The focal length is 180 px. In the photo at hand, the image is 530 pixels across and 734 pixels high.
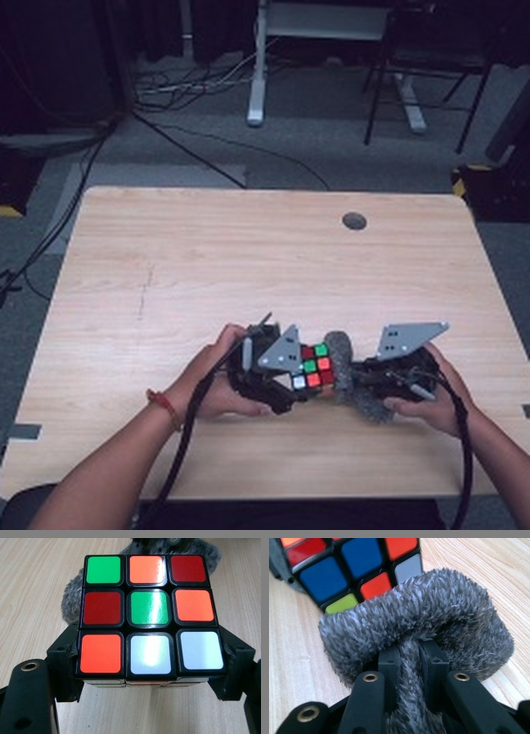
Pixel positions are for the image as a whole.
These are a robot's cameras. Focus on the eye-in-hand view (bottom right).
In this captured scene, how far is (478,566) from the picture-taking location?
24.0cm

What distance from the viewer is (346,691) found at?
0.147 meters

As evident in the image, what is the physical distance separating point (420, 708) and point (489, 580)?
210mm

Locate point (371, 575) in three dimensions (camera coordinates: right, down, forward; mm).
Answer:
(-17, -36, 104)

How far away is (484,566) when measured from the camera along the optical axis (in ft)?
0.789

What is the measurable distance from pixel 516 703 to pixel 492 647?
8.2cm

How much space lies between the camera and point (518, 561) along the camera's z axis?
250mm

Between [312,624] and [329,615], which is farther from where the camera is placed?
[312,624]

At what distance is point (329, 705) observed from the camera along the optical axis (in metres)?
0.141

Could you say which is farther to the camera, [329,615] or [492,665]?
[492,665]

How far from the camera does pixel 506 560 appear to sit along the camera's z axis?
0.250 m

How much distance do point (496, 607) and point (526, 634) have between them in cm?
4.2

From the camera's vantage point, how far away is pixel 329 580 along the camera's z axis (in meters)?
0.094

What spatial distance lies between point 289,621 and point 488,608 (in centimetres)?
18.5

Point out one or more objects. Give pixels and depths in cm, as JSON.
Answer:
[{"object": "fluffy grey cloth", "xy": [418, 619], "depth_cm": 8.2}, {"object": "scrambled puzzle cube", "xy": [353, 566], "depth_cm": 9.7}]

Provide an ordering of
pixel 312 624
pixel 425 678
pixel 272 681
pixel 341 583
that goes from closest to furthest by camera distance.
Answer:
1. pixel 425 678
2. pixel 341 583
3. pixel 272 681
4. pixel 312 624

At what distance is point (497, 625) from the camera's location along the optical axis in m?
0.098

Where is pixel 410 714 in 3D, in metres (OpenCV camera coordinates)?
(0.004, 0.032, 0.073)
